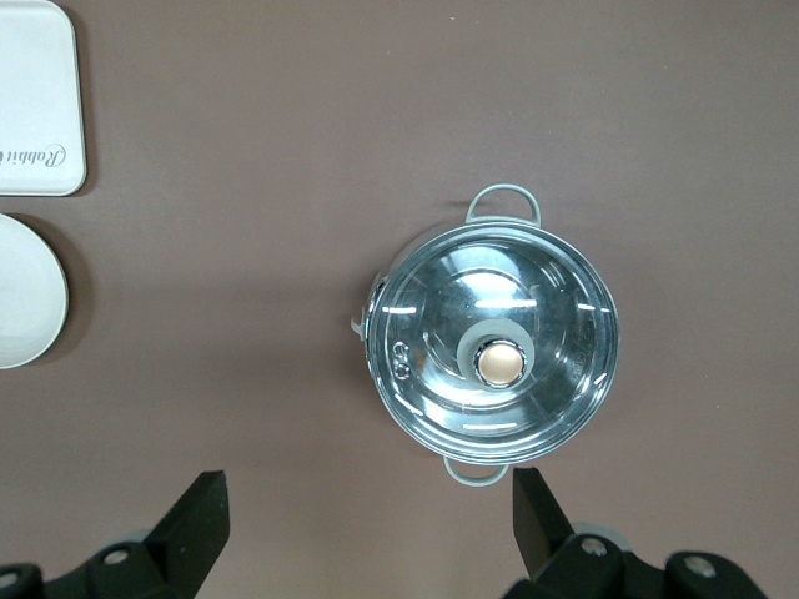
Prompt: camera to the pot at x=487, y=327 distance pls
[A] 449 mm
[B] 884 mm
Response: A

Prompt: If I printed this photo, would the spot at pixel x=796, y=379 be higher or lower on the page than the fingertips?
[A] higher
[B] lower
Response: A

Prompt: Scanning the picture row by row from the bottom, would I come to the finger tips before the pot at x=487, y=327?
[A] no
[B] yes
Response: B

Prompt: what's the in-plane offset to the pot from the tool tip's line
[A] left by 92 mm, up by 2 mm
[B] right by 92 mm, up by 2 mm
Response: B

